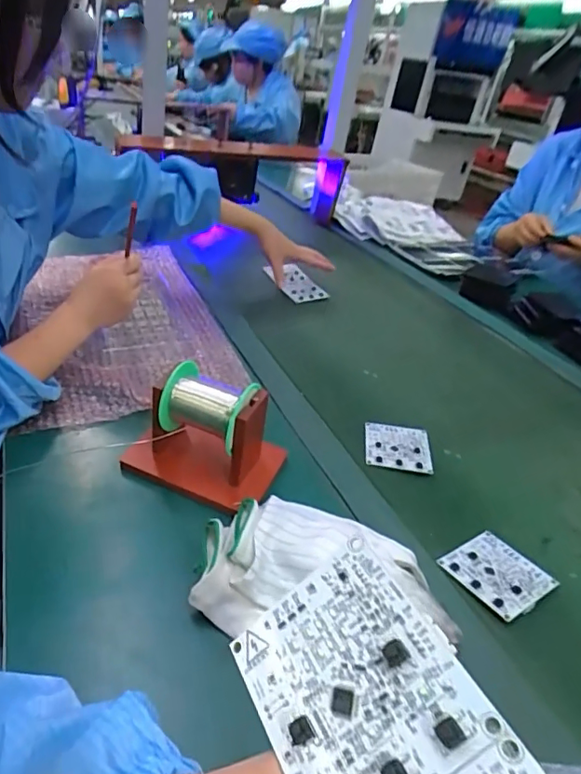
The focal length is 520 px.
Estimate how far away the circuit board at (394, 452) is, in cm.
56.7
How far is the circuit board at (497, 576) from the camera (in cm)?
43.8
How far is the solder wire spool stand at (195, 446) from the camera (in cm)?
48.4
